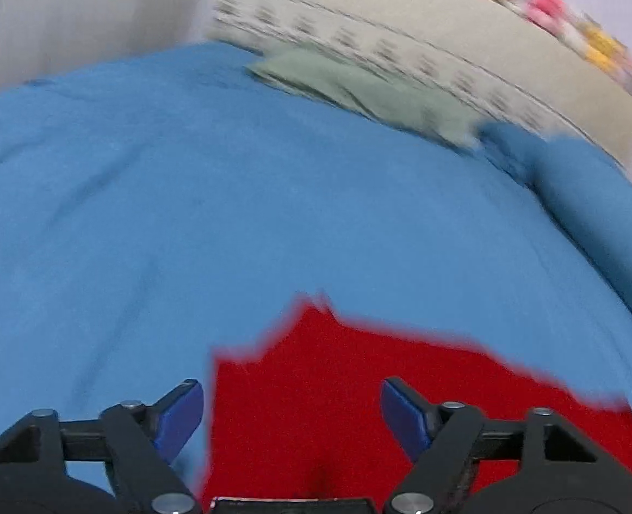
[request] I'm trying to tell which is farther from the camera, the point at column 376, row 234 or the small red garment located at column 351, row 397.
[reply] point at column 376, row 234
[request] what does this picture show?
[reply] A two-finger gripper is over a bed with a blue sheet, a red cloth in front and pillows near a beige headboard.
[request] please estimate depth for the green pillow located at column 351, row 86
Use cm. Leave out the unit.
[reply] 107.7
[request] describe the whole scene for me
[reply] A wrist or gripper camera looks across a bed covered with a blue sheet, with red fabric in front between two black gripper fingers with blue-purple pads. A green pillow lies at the far side by a beige padded headboard, and there is a blue pillow or cushion on the right. Some blurry pink and yellow items are visible in the top right corner.
[request] Which one is less deep in the scene, the beige headboard located at column 406, row 26 or the point at column 507, row 287?
[reply] point at column 507, row 287
[request] At what distance from the camera does the blue bedsheet located at column 80, row 244 appear? Use cm. Leave out the unit.
[reply] 28.7
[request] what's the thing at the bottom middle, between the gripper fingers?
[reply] It's a piece of red fabric, maybe a garment or cloth.
